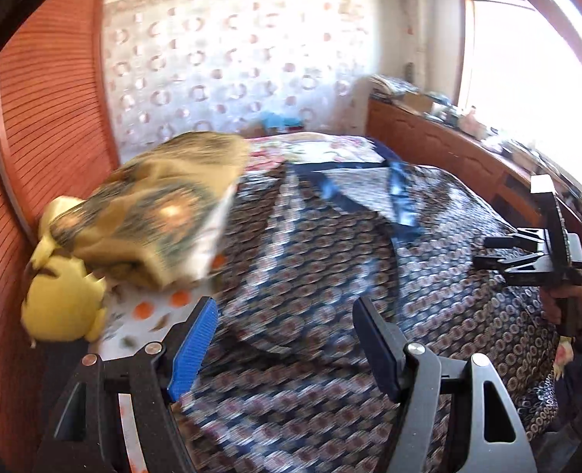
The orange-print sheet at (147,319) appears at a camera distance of 18 cm.
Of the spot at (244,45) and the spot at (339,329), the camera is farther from the spot at (244,45).
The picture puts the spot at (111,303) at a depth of 18 cm.
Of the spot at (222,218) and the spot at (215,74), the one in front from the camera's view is the spot at (222,218).
